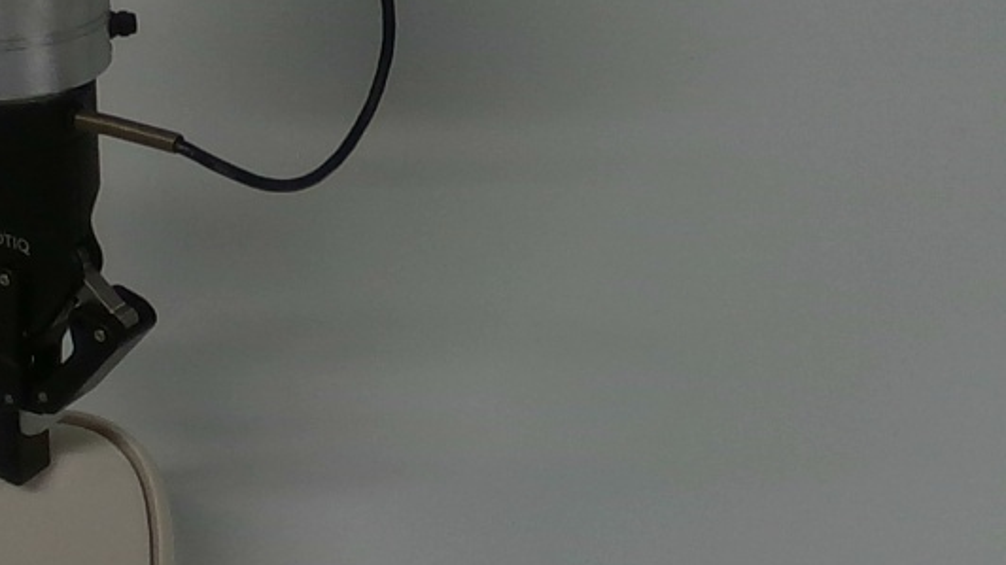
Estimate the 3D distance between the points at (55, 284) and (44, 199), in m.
0.038
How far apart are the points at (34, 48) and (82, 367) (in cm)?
13.1
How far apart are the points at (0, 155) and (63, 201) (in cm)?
3.1
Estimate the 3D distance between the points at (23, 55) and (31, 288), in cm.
10.2
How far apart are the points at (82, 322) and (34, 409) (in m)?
0.052
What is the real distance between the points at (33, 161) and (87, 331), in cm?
7.4
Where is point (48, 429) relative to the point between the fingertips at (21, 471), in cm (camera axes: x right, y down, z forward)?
1.4, -1.9, -1.4
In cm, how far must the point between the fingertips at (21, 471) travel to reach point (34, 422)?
3.5
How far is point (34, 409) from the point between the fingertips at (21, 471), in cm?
4.3
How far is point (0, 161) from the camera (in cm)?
60.5
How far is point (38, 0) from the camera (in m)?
0.578
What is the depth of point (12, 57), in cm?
58.3
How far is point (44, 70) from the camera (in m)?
0.590
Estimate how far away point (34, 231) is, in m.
0.633
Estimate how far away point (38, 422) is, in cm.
68.5
